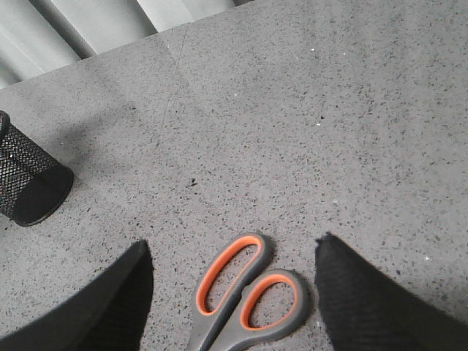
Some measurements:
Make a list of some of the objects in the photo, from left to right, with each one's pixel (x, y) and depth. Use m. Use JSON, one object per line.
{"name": "black mesh pen holder", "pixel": [33, 184], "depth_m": 0.390}
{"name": "gray and orange scissors", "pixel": [226, 327], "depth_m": 0.237}

